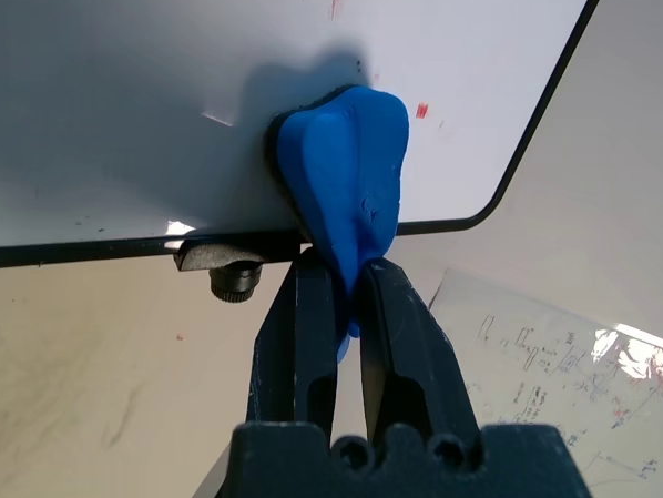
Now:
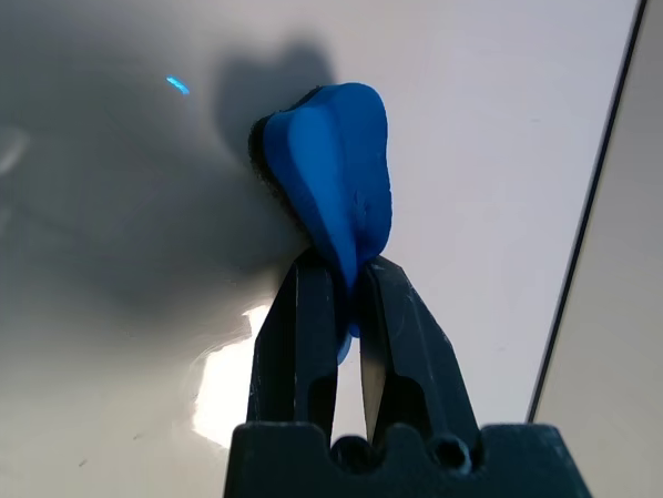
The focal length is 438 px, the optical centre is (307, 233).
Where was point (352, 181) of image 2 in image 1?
moved
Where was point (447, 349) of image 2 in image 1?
on the gripper
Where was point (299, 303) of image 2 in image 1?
on the gripper
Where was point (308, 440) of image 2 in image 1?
on the gripper
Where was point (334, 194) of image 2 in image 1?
moved
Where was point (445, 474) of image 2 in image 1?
on the gripper
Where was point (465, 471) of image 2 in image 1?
on the gripper
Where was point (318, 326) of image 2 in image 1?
on the gripper
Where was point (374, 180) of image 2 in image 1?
moved
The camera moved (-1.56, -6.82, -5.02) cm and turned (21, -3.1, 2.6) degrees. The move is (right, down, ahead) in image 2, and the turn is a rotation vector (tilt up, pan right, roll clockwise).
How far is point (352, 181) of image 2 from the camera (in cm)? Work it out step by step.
In image 1: it moved, so can't triangulate
Estimated depth ≈ 11.1 cm
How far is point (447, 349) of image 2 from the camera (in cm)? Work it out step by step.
In image 1: it moves with the camera, so can't triangulate
Estimated depth ≈ 8.8 cm
